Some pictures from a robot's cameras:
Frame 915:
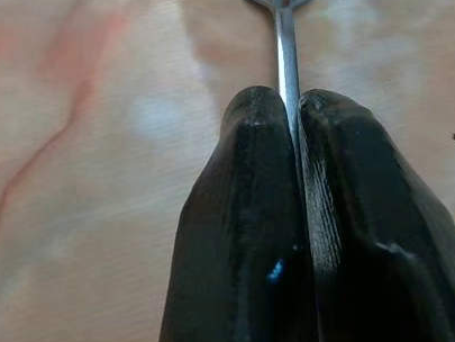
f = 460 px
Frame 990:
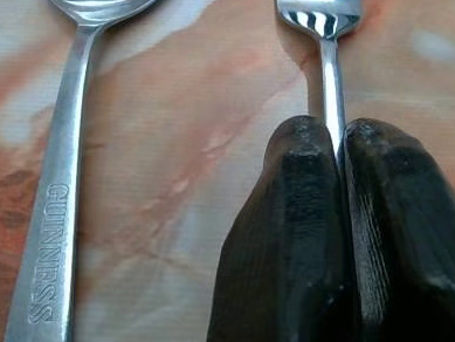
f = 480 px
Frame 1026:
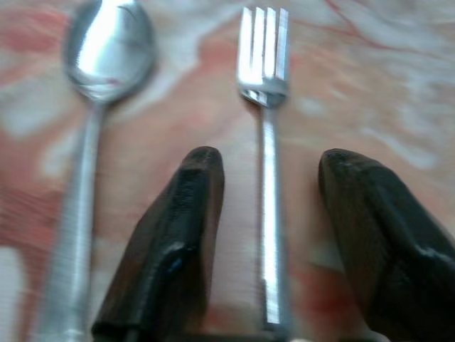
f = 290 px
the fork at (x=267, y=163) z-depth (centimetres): 10.8
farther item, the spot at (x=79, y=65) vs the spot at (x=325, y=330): spot at (x=79, y=65)
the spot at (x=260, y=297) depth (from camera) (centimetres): 8.3
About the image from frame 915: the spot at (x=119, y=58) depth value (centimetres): 11.7
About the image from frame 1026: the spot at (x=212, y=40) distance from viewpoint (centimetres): 14.8
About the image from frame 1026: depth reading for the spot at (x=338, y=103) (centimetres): 13.3
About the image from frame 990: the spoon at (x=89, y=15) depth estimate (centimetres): 12.3
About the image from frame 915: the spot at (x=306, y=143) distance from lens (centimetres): 9.4
